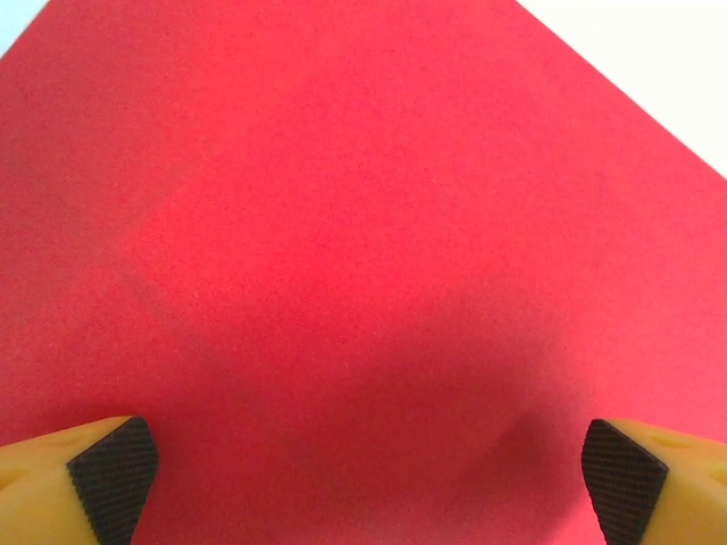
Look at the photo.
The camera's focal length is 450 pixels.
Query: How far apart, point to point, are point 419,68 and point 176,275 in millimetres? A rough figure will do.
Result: 72
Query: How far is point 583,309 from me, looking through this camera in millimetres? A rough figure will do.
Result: 109
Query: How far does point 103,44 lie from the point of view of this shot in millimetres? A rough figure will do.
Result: 95
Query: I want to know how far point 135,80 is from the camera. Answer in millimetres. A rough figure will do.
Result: 95
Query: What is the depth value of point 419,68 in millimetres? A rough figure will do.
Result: 104
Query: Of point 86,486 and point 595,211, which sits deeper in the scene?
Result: point 595,211
